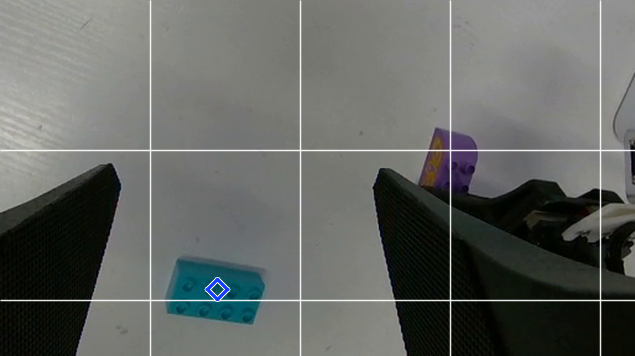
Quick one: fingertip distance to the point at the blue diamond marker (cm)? 20.7
